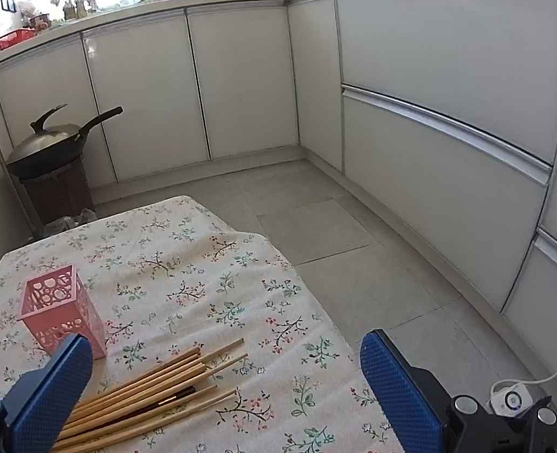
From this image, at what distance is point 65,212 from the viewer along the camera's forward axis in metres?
0.984

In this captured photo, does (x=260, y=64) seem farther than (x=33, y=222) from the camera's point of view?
Yes

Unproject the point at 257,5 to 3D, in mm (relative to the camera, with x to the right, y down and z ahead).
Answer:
(-50, -875, 1112)

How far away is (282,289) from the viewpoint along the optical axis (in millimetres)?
438

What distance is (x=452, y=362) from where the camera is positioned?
0.595 meters

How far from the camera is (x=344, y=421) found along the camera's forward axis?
0.894ft

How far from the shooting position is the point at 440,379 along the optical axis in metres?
0.566

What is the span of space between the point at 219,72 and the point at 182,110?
0.211 m

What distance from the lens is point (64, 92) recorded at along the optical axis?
100.5 cm

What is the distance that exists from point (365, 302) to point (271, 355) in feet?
1.551

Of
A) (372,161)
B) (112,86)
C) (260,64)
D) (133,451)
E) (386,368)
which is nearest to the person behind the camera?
(386,368)

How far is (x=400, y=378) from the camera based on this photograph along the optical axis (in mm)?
86

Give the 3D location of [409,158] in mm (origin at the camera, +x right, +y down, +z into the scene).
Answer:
(339, -173, 797)

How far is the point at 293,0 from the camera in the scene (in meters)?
1.080

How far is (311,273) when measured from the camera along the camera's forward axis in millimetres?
875

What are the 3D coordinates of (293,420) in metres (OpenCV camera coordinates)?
(0.020, 0.183, 0.280)

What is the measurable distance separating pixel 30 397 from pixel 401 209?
0.936 meters

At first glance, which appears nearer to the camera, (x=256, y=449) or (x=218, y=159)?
(x=256, y=449)

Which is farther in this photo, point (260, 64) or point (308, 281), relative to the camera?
point (260, 64)

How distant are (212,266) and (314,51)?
940mm

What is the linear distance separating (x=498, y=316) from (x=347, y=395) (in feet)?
1.749

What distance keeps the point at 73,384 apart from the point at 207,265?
0.416 m

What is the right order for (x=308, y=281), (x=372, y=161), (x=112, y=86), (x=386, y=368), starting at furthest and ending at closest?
(x=112, y=86), (x=372, y=161), (x=308, y=281), (x=386, y=368)
